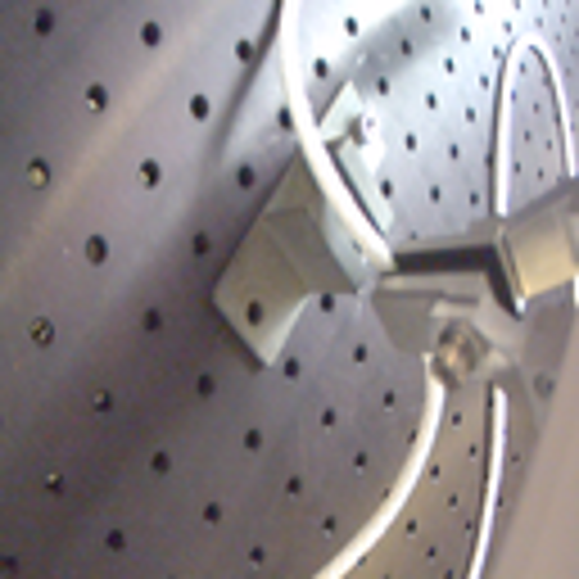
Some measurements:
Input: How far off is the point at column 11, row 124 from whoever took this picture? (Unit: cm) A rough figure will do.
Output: 11
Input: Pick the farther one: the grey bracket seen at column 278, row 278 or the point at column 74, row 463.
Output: grey bracket seen at column 278, row 278
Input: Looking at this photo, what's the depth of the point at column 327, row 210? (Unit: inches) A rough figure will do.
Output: 6
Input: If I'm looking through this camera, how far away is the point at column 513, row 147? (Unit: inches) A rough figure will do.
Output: 10
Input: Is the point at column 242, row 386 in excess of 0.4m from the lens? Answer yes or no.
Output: No.
